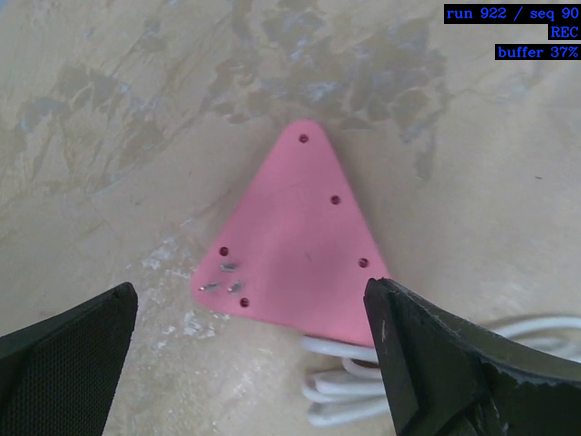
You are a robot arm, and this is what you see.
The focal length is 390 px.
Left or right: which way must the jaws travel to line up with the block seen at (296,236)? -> Right.
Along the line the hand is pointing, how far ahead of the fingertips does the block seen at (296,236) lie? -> 0.073 metres.
